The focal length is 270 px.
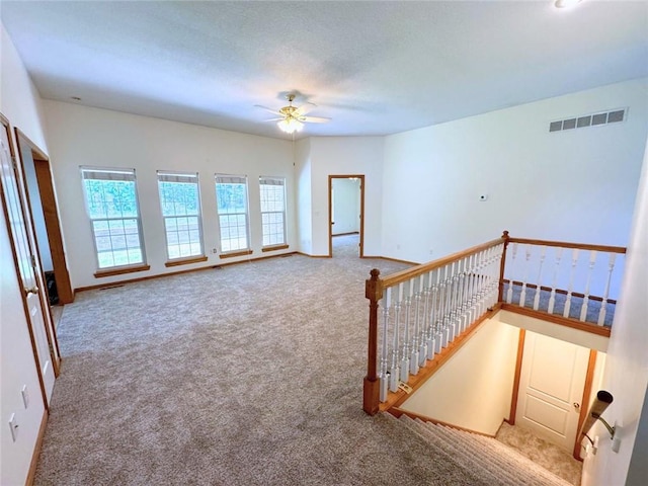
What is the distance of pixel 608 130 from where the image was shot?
11.0ft

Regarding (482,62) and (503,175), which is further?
(503,175)

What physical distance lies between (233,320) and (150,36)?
290 cm

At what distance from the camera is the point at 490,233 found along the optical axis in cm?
459

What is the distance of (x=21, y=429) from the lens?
1408mm

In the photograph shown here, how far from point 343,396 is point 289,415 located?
43 centimetres

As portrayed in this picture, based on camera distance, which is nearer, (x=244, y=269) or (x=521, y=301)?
(x=521, y=301)

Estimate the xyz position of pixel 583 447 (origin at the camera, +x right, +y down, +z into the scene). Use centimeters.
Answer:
(303, 238, 315)

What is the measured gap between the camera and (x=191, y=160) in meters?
5.22

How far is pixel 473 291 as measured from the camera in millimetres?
2922

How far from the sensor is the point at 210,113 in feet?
14.6

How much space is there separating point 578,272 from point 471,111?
2847 mm

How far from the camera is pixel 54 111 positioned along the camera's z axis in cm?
389

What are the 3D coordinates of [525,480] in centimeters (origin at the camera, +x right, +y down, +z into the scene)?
(137, 160, 182)

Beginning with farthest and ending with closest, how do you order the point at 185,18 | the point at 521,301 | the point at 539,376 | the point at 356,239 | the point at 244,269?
the point at 356,239 → the point at 244,269 → the point at 539,376 → the point at 521,301 → the point at 185,18

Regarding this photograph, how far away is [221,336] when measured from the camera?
9.58 feet

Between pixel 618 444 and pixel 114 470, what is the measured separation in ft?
8.41

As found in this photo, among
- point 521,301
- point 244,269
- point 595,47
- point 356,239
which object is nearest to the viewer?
point 595,47

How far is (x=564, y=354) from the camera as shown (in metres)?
3.89

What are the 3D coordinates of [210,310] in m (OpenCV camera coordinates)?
(-1.51, 0.89, 3.59)

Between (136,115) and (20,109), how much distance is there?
7.46 ft

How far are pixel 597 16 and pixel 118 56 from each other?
4114 mm
